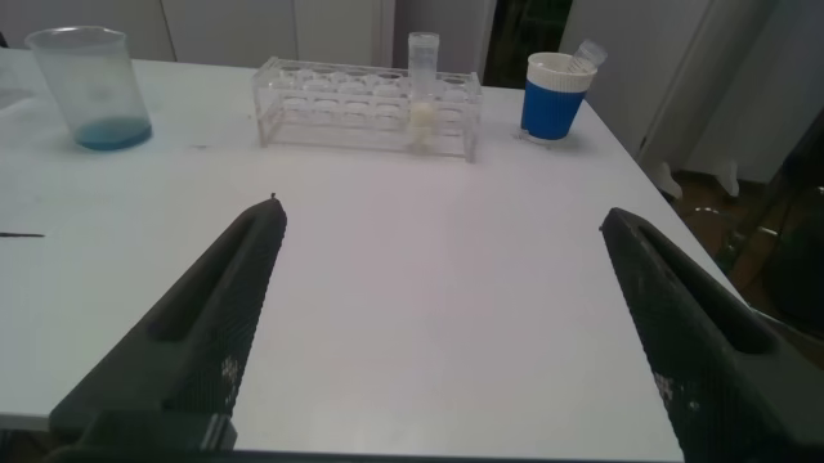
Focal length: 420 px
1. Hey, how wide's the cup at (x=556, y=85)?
approx. 6.3 cm
